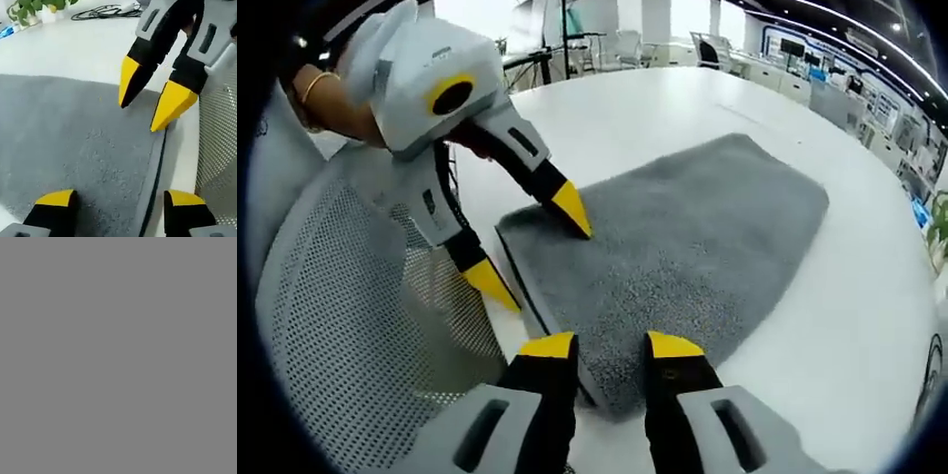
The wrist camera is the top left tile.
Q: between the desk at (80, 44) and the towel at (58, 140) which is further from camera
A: The desk
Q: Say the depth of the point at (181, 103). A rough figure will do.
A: 11 cm
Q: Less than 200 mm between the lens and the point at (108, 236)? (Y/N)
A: Y
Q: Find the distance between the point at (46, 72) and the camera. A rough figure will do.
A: 27 cm
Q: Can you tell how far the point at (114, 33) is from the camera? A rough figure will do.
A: 36 cm
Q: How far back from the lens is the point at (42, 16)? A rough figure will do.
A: 56 cm
